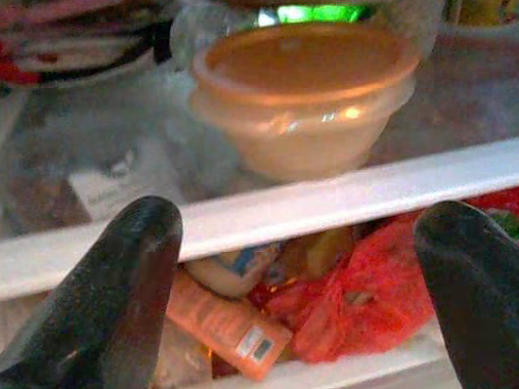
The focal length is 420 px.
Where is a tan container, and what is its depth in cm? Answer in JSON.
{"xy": [303, 95], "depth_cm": 21.6}
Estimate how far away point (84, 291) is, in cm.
6.6
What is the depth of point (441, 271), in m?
0.091
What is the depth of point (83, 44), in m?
0.343
